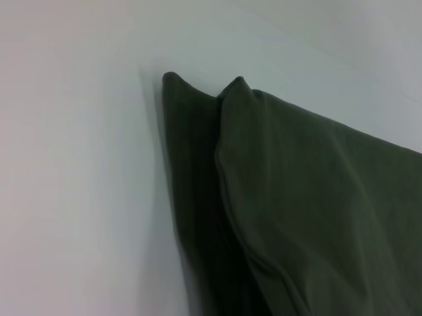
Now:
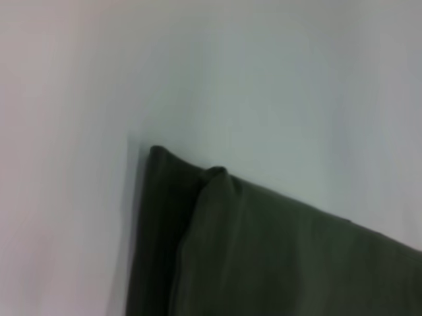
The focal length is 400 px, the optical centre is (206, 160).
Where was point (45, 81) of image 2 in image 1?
out of view
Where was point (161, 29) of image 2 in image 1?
[125, 94]
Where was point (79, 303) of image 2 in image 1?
out of view
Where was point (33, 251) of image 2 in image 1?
out of view
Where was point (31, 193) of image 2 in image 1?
out of view
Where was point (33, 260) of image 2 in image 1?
out of view
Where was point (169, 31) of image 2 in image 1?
[137, 93]
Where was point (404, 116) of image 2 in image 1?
out of view
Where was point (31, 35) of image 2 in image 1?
out of view
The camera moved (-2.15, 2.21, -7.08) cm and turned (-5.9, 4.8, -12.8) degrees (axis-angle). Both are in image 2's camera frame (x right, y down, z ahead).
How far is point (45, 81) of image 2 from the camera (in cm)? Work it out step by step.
Match in image 1: out of view, so can't triangulate
Estimated depth ≈ 22.4 cm
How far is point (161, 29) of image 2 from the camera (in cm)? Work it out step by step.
Match in image 1: (125, 94)
Lens distortion: small
With the camera's turn undone = (125, 94) rotated by (5.9, -4.8, 12.8) degrees = (109, 28)
Disparity in x = 109 − 161 = -52 px
Pixels from centre = 109 − 206 = -97 px
Depth = (focal length × move right − pixels from centre × move ahead) / disparity = (400 × (-2.15) − (-97) × (-7.08)) / (-52) = (-860 − 686.76) / (-52) = -1546.76 / (-52) = 29.7 cm
